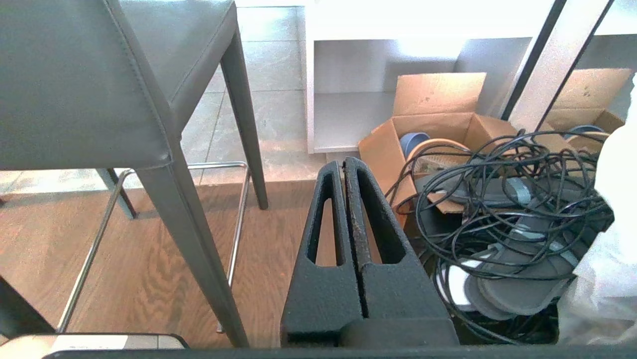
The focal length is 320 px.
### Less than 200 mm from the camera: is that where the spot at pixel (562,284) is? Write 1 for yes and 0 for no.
0

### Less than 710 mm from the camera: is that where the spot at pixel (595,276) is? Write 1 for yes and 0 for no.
1

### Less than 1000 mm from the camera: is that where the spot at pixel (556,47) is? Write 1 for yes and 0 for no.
1

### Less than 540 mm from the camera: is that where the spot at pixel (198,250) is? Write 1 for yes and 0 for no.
1

